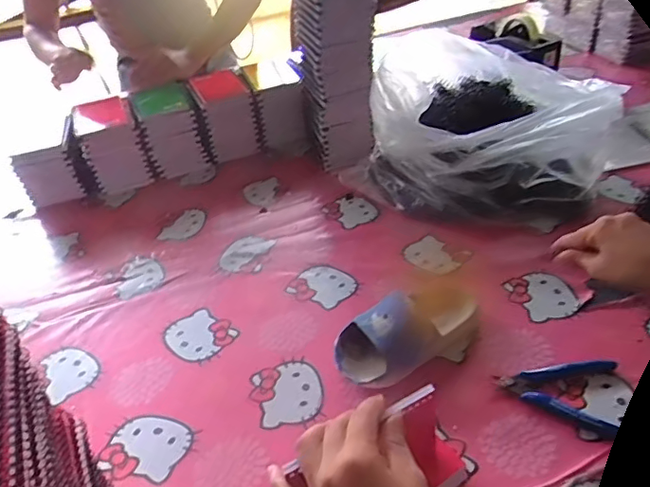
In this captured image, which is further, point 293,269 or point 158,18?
point 158,18

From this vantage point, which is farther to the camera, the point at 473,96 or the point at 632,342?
the point at 473,96

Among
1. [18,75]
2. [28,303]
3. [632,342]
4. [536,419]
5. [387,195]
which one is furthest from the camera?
[18,75]

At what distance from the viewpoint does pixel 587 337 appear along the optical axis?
0.580 m

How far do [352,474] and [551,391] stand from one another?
285 mm

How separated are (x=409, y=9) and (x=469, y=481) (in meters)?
1.809

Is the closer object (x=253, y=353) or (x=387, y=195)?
(x=253, y=353)

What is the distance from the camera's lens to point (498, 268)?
68.9 cm

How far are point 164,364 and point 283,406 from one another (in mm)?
155

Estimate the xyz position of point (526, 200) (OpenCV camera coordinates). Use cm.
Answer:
(27.5, -5.9, 74.4)

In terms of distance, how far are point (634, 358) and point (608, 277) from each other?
0.118 m

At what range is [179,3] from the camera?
1.412 meters

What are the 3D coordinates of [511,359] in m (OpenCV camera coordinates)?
(0.196, 0.122, 0.573)

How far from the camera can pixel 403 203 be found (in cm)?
79.1

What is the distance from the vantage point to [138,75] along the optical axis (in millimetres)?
1327

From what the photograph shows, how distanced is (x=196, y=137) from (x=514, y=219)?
0.534 metres

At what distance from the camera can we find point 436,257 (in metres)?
0.721

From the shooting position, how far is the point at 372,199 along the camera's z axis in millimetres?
827

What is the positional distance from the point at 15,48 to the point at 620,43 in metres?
1.733

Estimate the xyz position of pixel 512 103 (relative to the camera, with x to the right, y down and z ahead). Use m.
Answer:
(0.305, -0.228, 0.890)

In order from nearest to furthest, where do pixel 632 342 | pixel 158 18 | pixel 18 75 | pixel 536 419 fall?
pixel 536 419 → pixel 632 342 → pixel 158 18 → pixel 18 75

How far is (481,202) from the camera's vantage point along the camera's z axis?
743mm

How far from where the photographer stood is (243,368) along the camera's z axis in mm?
605
